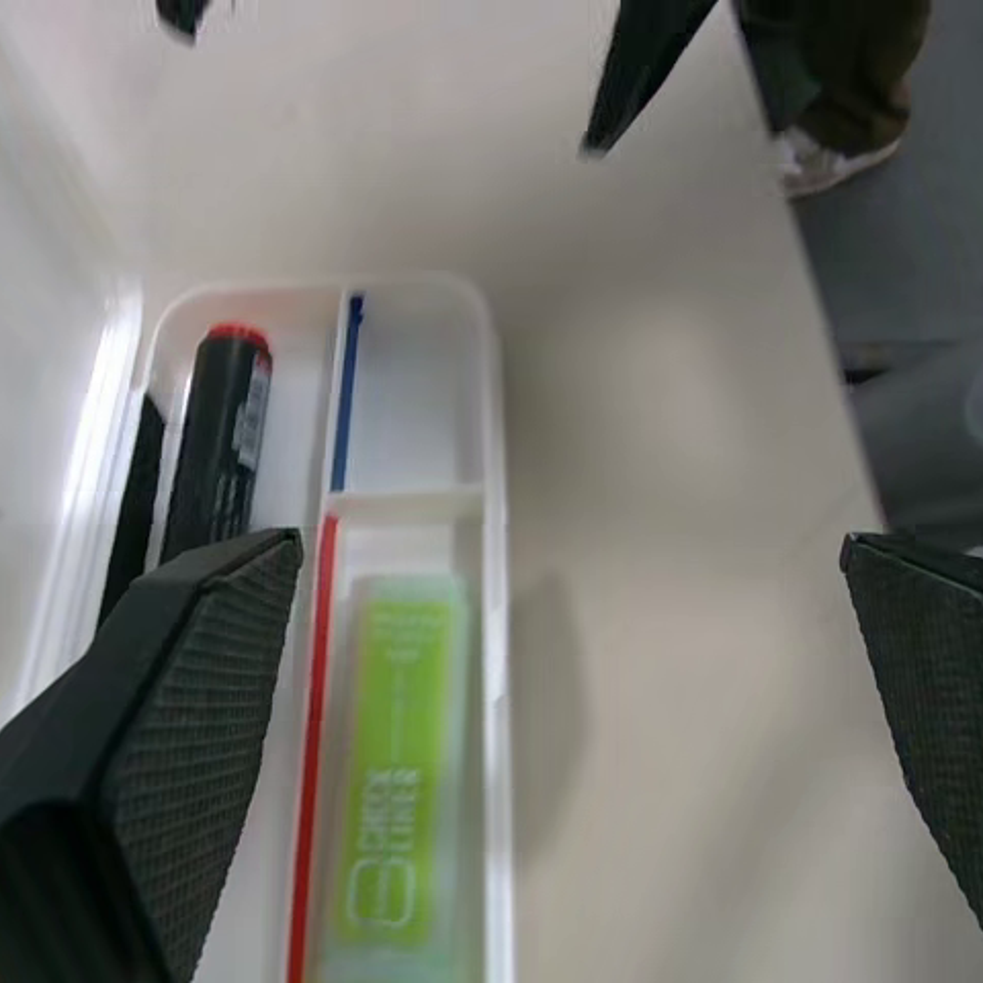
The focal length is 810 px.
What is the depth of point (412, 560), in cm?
19.3
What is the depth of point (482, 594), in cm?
18.9
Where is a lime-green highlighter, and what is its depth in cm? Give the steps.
Position in the image: (392, 900)
Edge pixels: (343, 778), (464, 780)
Size in the image = √((464 − 343)² + (780 − 778)²) = 121 px
Physical size ≈ 2.4 cm
Depth = focal length × physical size ÷ size in the image = 810 × 2.4 ÷ 121 = 16.1 cm
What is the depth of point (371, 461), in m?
0.21
